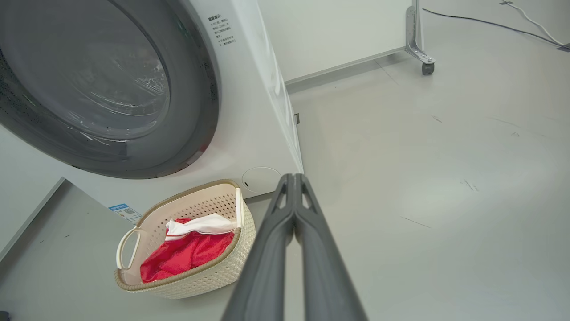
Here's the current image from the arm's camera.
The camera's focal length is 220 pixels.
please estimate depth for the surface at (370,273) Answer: Close to 16.2 inches.
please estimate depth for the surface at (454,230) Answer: Close to 16.0 inches.
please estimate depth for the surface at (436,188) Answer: Close to 18.4 inches.
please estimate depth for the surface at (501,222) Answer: Close to 15.1 inches.
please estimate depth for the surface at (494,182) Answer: Close to 17.1 inches.
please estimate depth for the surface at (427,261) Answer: Close to 15.4 inches.
